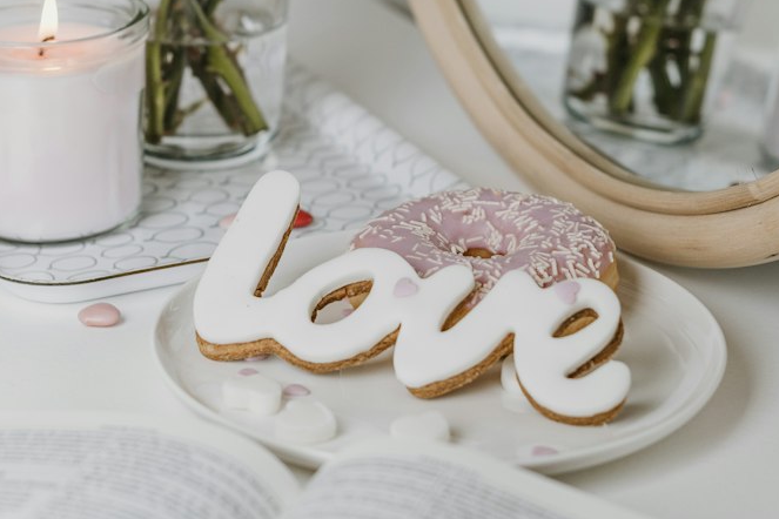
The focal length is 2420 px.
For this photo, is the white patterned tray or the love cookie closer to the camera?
the love cookie
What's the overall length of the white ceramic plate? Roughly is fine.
approx. 0.19 m
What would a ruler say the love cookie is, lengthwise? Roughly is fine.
approx. 0.15 m
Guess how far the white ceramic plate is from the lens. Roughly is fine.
approx. 0.83 m
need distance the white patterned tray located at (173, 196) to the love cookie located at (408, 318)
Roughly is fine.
approx. 0.19 m
